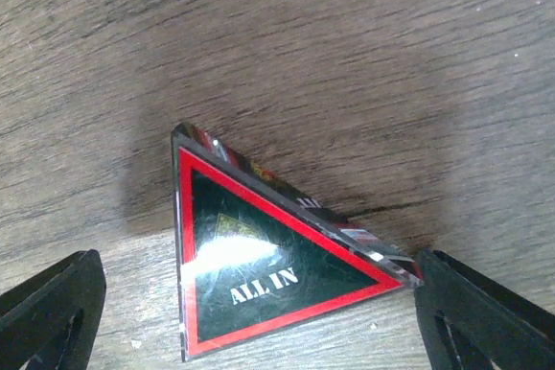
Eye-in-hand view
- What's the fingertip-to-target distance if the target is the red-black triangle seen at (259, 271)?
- 5 mm
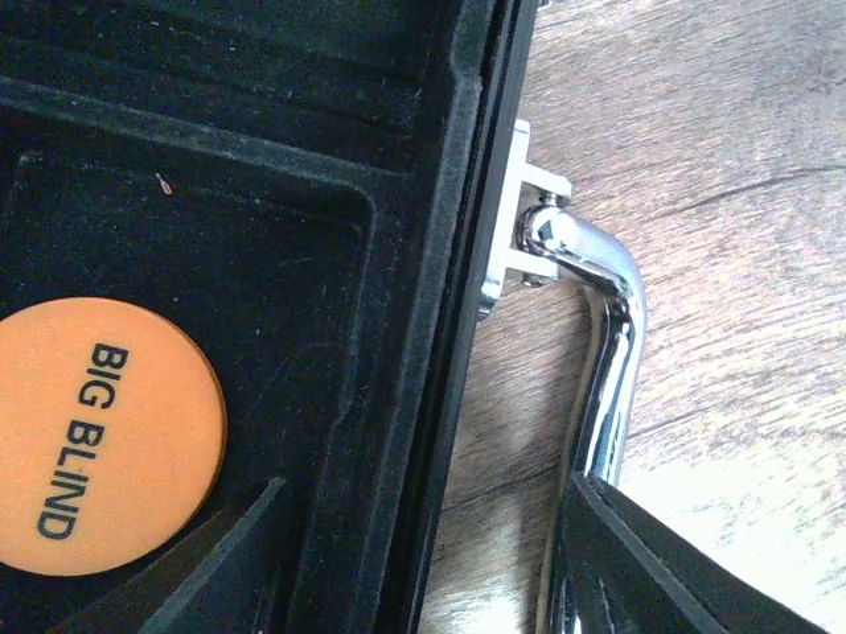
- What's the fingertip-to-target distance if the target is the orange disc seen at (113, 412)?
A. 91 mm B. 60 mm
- B
